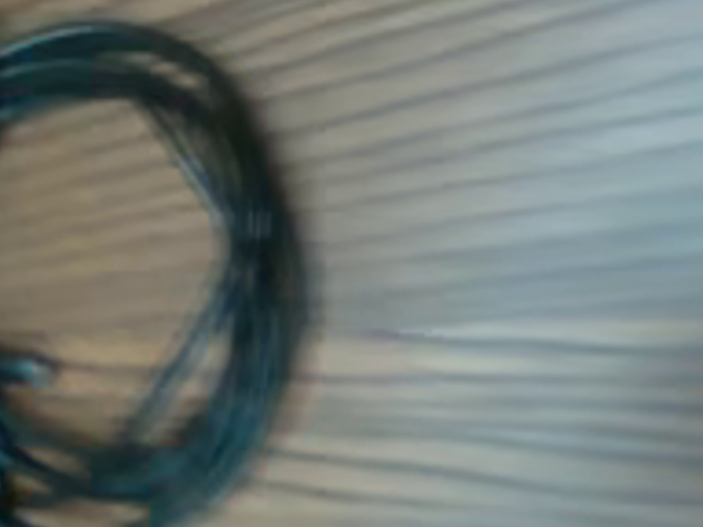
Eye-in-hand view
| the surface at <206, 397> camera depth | 34.4 cm |
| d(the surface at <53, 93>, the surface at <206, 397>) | 10.5 cm |
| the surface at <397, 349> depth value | 32.6 cm |
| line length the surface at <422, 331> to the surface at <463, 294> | 1.5 cm |
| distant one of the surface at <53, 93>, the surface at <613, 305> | the surface at <53, 93> |
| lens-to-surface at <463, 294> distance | 31.9 cm |
